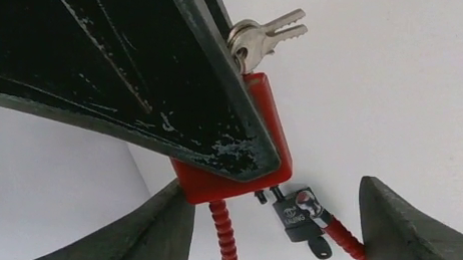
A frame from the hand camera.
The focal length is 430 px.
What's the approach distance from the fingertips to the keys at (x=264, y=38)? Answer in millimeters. 18 millimeters
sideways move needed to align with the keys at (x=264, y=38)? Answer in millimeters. left 4 millimeters
